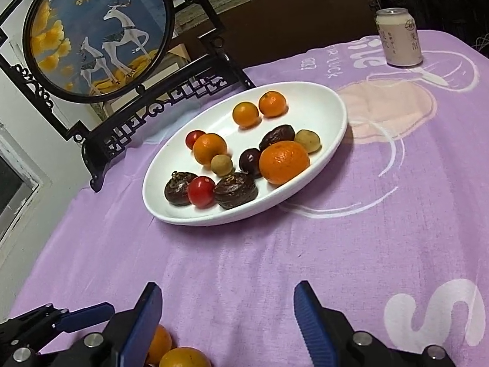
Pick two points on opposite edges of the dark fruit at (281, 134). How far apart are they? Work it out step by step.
Physical span ≈ 3.6 cm
Endpoints: (260, 142), (294, 130)
Span in pixels = √((294 − 260)² + (142 − 130)²) = 36 px
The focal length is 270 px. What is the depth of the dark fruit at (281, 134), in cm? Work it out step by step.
Depth = focal length × physical span ÷ span in pixels = 270 × 3.6 ÷ 36 = 27.0 cm
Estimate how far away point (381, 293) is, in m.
0.150
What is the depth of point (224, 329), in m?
0.190
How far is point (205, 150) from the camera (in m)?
0.304
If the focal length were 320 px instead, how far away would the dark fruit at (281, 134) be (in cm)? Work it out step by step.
Depth = focal length × physical span ÷ span in pixels = 320 × 3.6 ÷ 36 = 32.0 cm
